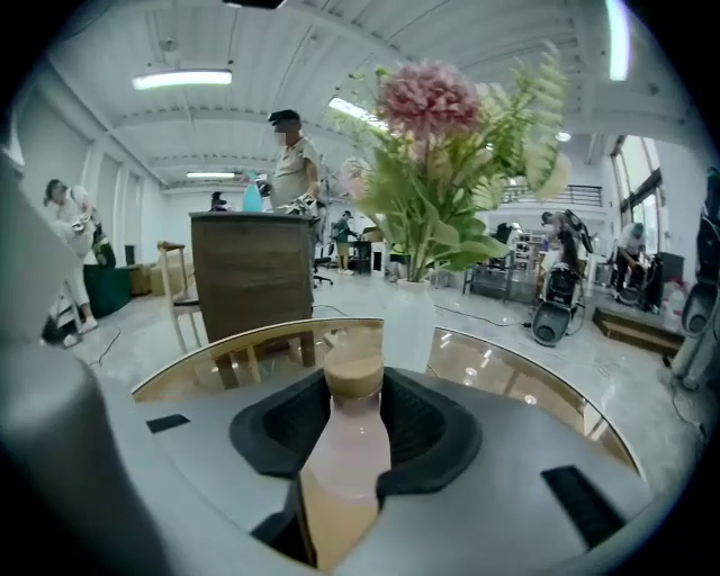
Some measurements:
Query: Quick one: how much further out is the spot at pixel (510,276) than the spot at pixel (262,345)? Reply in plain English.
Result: The offset in depth of the spot at pixel (510,276) relative to the spot at pixel (262,345) is 1.71 metres.
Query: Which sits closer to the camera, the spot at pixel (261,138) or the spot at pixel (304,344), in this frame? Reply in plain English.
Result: Weighing the spot at pixel (261,138) against the spot at pixel (304,344) for camera distance, the nearer is the spot at pixel (304,344).
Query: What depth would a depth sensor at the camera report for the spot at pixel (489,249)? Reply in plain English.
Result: The estimated depth of the spot at pixel (489,249) from the camera is 0.14 metres.
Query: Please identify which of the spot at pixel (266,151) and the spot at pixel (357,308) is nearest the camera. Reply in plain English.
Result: Of the spot at pixel (266,151) and the spot at pixel (357,308), nearest the camera position is the spot at pixel (357,308).
